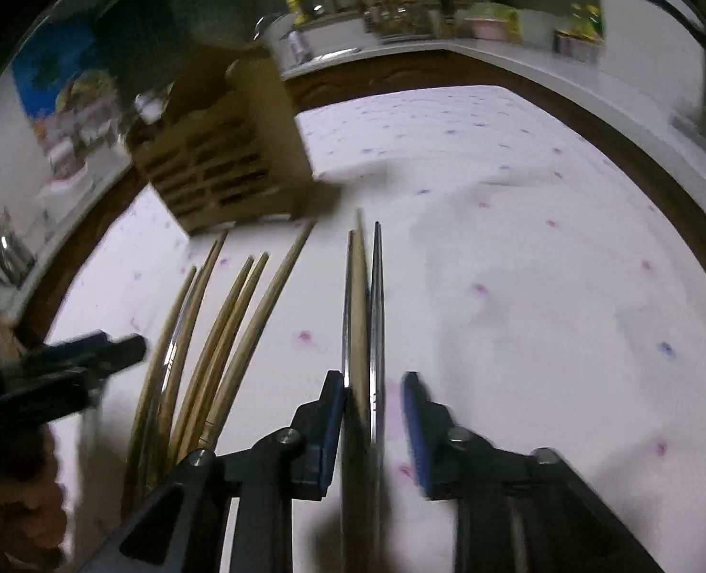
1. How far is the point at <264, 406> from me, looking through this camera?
0.137 m
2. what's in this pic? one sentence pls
A robot gripper is reaching toward a few chopstick-like sticks standing out on a white, spotted table covering, with more sticks to the left and a brown slotted container behind.
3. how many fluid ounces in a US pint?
16 fl oz
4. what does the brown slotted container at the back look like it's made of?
Looks like cardboard
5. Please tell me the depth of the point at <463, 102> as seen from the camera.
0.356 m
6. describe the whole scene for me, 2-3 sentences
Looks like a kitchen, with a table covered in white cloth dotted with small coloured spots. Thin wooden and metallic sticks are grouped on it, with black gripper jaws around one group and another dark gripper at the left edge. Behind are a brown slotted container and counters with assorted items on them.
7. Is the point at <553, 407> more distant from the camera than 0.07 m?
yep
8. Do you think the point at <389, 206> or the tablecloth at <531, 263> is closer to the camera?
the tablecloth at <531, 263>
